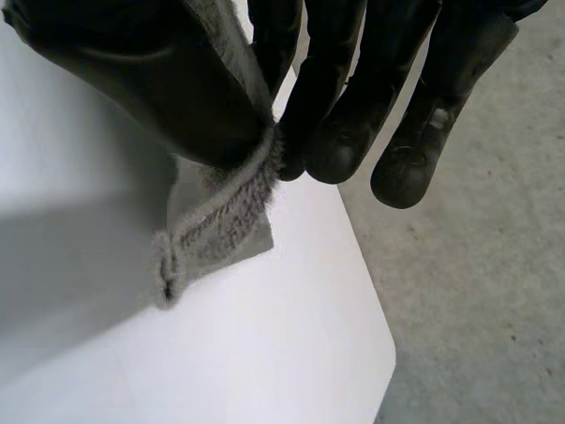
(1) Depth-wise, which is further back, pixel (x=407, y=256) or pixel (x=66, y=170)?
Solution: Pixel (x=407, y=256)
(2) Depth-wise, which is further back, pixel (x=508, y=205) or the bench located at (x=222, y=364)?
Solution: Pixel (x=508, y=205)
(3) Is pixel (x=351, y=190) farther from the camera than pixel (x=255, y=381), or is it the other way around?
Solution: Pixel (x=351, y=190)
